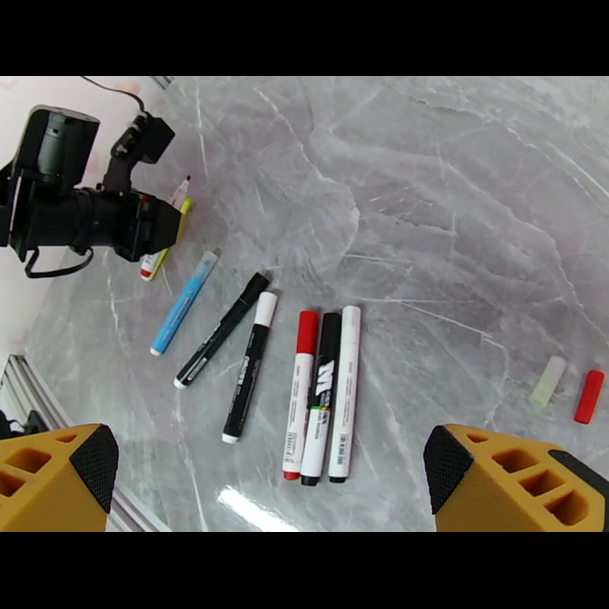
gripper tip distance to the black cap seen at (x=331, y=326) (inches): 9
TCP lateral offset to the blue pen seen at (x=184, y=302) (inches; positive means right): -4
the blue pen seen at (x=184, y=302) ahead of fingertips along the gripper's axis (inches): 11
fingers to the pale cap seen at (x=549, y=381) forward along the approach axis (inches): 3
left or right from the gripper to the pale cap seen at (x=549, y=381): right
